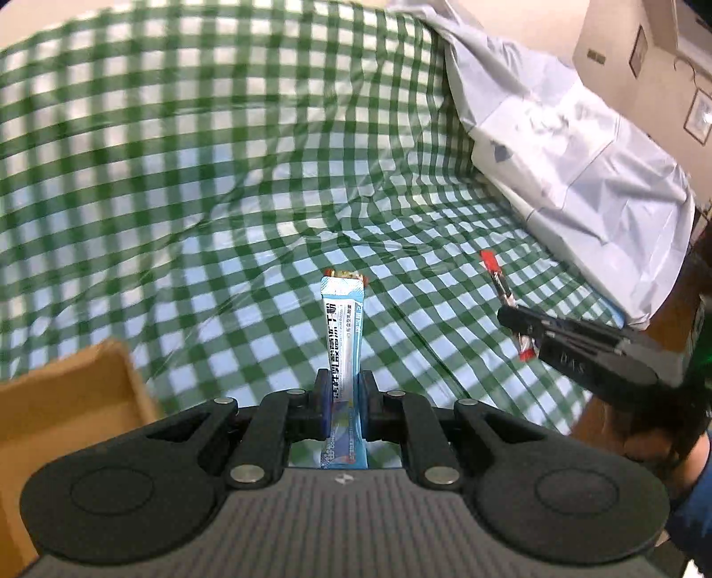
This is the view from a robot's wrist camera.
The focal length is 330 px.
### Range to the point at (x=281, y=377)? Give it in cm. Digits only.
40.8

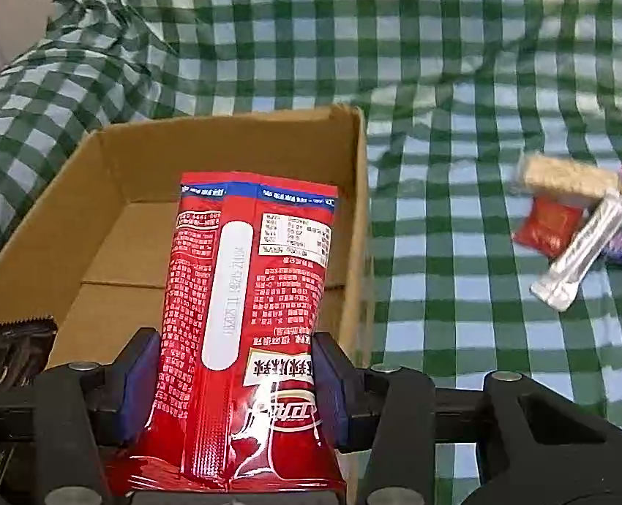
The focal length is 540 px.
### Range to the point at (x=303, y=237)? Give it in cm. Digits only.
16.7

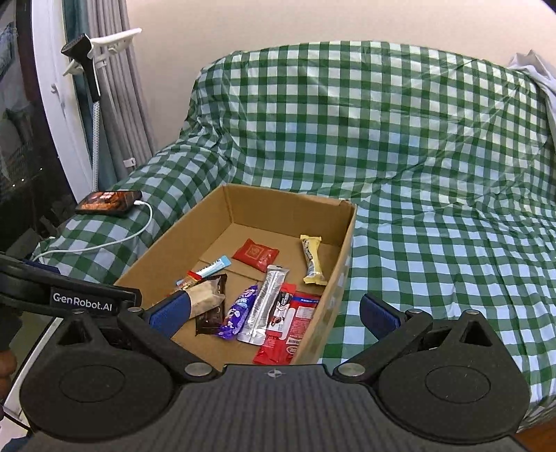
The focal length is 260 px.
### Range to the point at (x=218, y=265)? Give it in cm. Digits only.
46.5

